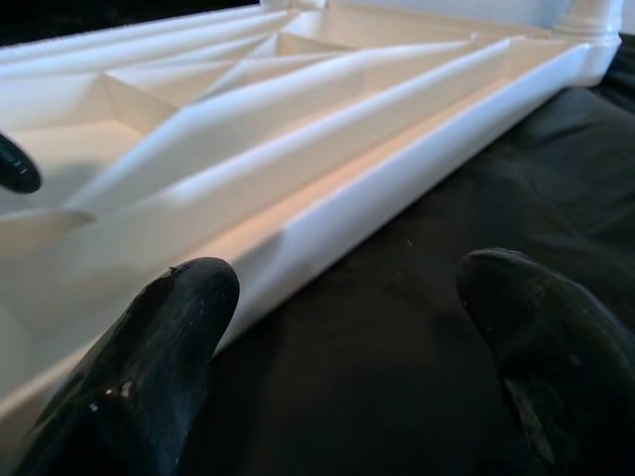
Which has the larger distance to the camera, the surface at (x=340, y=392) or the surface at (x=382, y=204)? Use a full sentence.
Seen from the camera, of the surface at (x=340, y=392) and the surface at (x=382, y=204) the further one is the surface at (x=382, y=204).
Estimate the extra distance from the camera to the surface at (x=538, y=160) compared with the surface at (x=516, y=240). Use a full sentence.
How much farther the surface at (x=538, y=160) is than the surface at (x=516, y=240) from the camera: 5.8 cm.
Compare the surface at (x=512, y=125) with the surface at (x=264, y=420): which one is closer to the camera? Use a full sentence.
In the depth comparison of the surface at (x=512, y=125) and the surface at (x=264, y=420), the closer one is the surface at (x=264, y=420).
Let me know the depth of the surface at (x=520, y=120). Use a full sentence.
In camera coordinates, the surface at (x=520, y=120) has a depth of 26.0 cm.
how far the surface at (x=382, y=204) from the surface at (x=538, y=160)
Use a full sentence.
Between the surface at (x=382, y=204) and the surface at (x=538, y=160), the distance is 12.1 cm.
